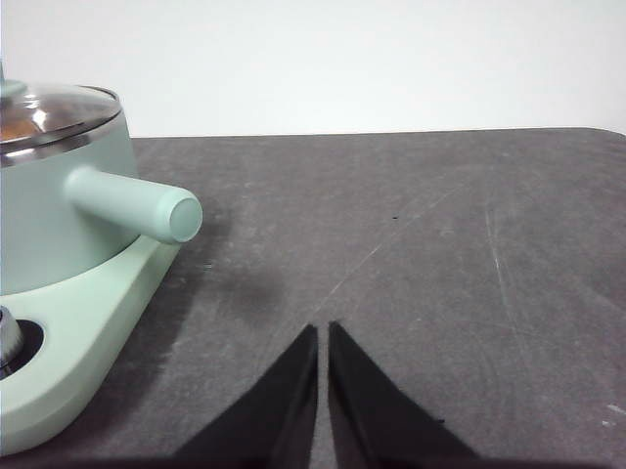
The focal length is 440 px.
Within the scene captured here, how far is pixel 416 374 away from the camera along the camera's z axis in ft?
0.930

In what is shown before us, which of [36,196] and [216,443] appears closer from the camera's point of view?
[216,443]

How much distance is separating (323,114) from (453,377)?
52.0 cm

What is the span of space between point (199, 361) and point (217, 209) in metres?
0.229

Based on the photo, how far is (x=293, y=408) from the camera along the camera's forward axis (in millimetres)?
80

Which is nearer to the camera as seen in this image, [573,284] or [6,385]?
[6,385]

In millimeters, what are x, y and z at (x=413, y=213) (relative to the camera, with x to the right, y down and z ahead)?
(100, -21, 475)

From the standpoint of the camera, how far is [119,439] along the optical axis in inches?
9.74

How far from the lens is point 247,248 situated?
421 millimetres

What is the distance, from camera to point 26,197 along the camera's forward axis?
252 mm

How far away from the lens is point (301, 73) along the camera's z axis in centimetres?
67.9

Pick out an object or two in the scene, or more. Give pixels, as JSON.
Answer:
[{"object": "lid", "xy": [54, 107]}]

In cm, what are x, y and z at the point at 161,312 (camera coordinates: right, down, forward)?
(-12.3, 6.1, 34.2)

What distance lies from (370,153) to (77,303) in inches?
18.12

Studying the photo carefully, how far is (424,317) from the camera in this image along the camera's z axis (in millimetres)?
330

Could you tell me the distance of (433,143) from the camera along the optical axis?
67.5 cm

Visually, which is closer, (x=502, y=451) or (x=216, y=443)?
(x=216, y=443)

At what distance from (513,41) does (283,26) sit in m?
0.338
